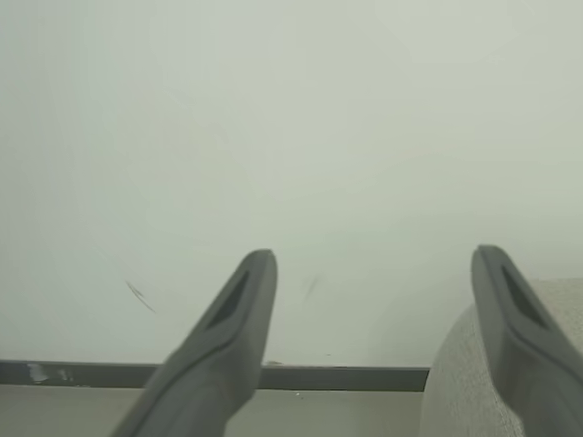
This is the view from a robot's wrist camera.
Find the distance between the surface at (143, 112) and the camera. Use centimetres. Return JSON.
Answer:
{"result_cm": 68.8}
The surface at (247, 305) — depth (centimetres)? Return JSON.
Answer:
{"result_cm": 9.4}
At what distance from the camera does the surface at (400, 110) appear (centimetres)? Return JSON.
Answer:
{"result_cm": 63.4}
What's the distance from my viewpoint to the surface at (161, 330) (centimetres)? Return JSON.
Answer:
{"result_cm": 81.2}
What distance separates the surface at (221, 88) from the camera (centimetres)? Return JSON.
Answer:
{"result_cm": 66.2}
